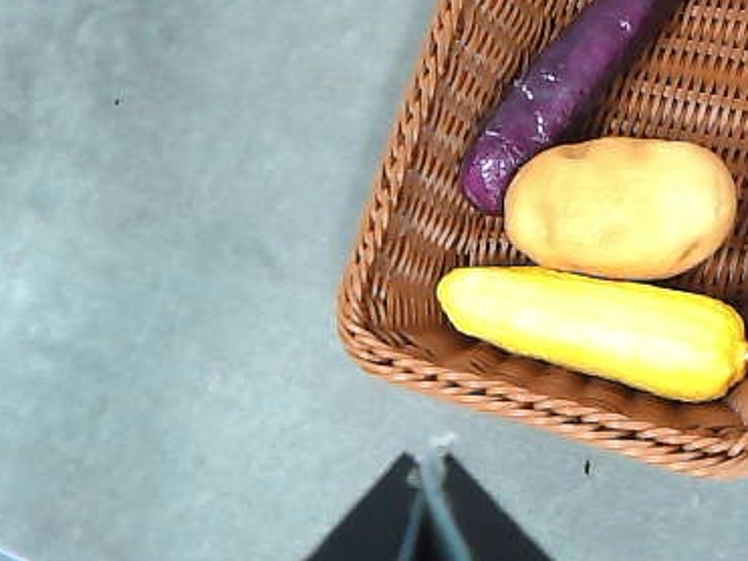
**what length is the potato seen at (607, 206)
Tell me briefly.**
Best guess, 90 millimeters.

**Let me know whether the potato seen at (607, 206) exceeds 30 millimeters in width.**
Yes

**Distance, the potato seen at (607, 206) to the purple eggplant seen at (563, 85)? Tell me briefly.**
About 68 millimeters, straight-line.

